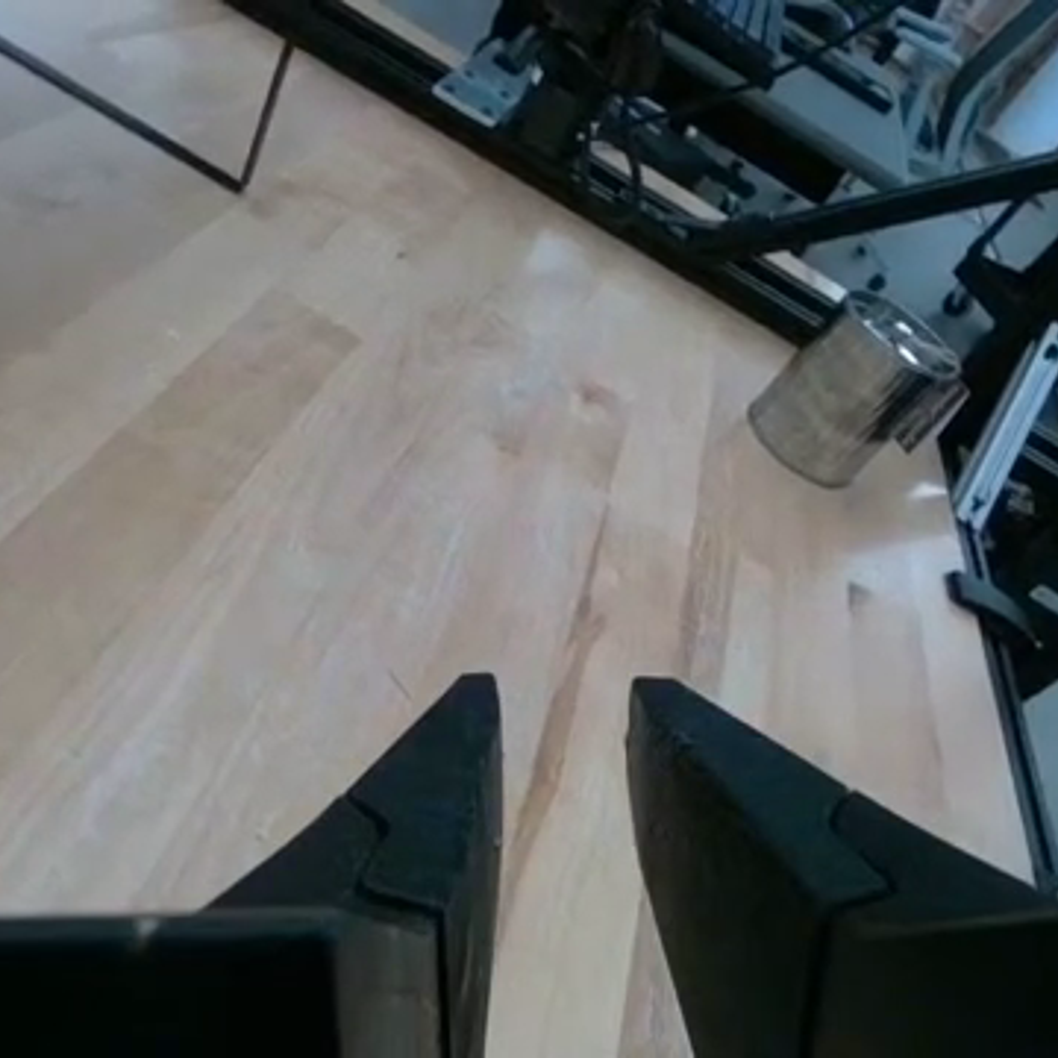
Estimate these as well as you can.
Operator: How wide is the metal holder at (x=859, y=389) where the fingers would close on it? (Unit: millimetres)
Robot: 112 millimetres.
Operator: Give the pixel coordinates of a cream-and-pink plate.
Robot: Not visible.
